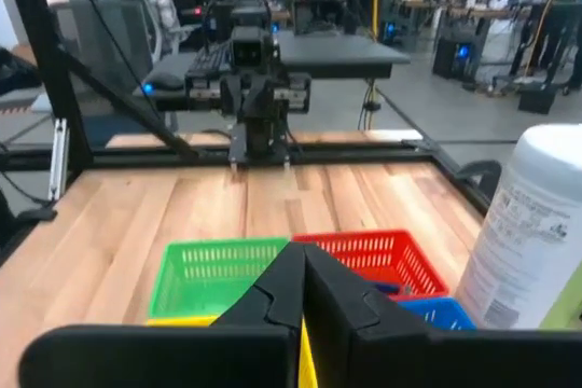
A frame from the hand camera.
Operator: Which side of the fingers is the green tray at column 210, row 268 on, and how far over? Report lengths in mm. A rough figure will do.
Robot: 91 mm to the left, more or less.
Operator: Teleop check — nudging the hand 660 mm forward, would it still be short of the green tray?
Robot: No.
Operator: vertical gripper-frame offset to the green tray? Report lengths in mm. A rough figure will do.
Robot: 184 mm down.
